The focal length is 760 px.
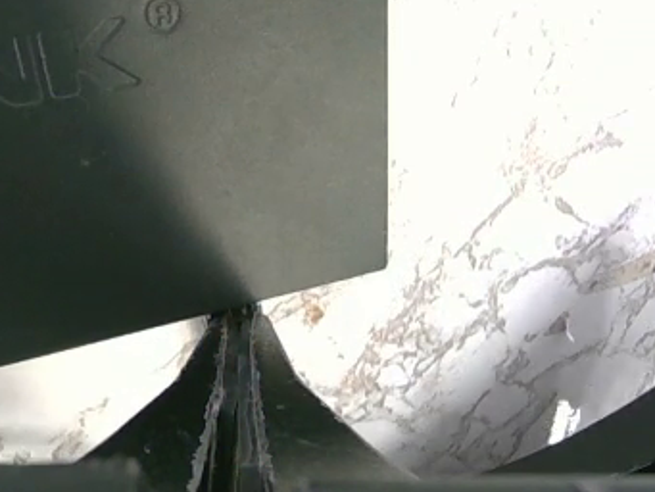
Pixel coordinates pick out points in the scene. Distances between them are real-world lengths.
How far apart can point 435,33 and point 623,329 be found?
0.113 m

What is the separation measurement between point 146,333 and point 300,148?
2.41 inches

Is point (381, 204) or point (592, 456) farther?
point (592, 456)

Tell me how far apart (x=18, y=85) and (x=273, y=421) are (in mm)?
57

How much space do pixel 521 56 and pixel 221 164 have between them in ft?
0.252

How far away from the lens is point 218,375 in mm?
109

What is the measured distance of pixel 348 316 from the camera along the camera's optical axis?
7.08 inches

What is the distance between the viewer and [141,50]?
10.6 cm

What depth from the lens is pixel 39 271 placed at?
0.114m

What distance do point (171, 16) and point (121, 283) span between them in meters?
0.044

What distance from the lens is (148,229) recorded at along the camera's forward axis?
0.119 metres

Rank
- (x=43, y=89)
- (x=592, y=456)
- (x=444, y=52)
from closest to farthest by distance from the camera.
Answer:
1. (x=43, y=89)
2. (x=444, y=52)
3. (x=592, y=456)

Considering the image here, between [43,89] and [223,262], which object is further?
[223,262]

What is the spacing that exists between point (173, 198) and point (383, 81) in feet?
0.130

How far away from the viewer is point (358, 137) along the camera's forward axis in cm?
12.8

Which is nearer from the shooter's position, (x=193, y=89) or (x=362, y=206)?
(x=193, y=89)

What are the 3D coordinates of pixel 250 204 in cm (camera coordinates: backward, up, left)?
(-12.5, 0.7, 1.3)

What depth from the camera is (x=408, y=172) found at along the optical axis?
16.6cm

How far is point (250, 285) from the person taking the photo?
0.132m

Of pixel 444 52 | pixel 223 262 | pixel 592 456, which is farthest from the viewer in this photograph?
pixel 592 456

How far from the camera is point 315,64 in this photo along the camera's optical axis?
119mm

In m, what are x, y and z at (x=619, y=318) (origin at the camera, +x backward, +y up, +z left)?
(-0.218, -0.020, -0.080)

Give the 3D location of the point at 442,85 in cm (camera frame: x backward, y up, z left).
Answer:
(-15.9, 3.3, -2.3)
